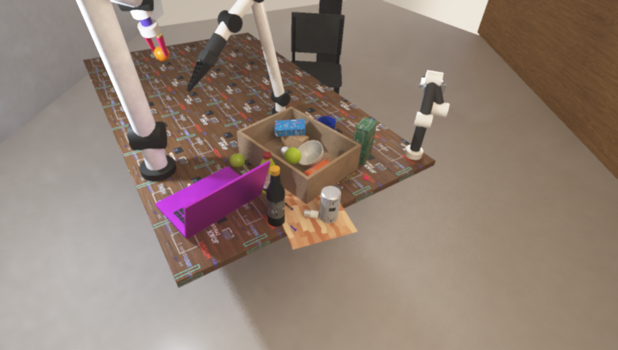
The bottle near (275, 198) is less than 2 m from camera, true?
Yes

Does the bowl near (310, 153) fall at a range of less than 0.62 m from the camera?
No

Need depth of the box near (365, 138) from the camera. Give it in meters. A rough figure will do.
1.4 m

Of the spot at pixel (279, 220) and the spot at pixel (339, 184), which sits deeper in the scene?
The spot at pixel (339, 184)

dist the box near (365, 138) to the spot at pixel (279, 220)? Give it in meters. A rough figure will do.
0.5 m

